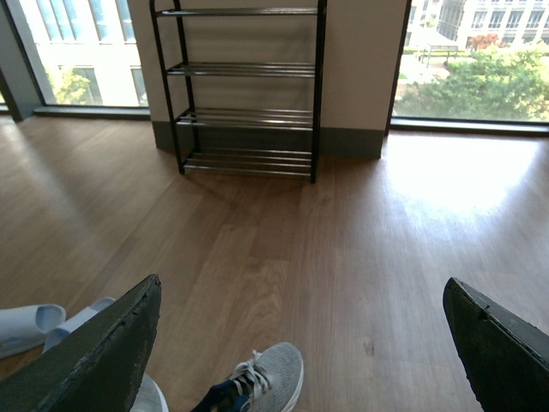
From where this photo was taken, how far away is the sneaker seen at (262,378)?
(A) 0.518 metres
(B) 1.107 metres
(A) 0.518 metres
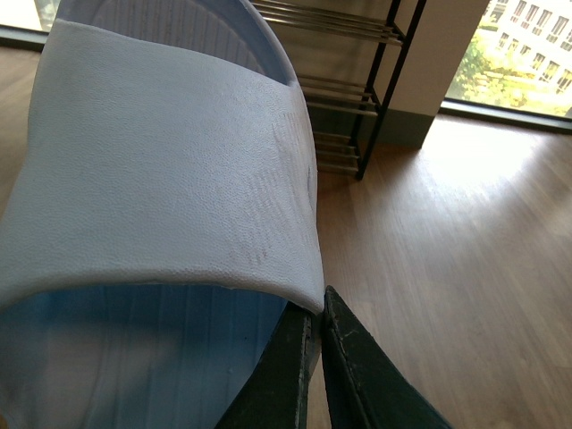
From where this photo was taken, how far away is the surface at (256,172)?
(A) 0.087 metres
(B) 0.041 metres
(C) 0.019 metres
(A) 0.087 metres
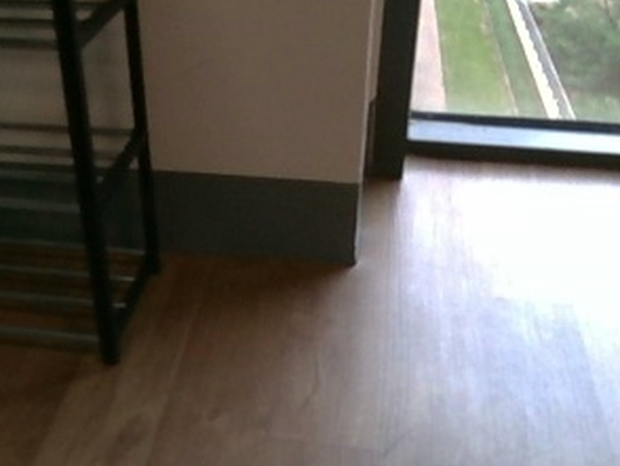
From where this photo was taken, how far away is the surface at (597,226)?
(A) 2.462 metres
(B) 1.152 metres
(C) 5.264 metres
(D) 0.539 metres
(B) 1.152 metres
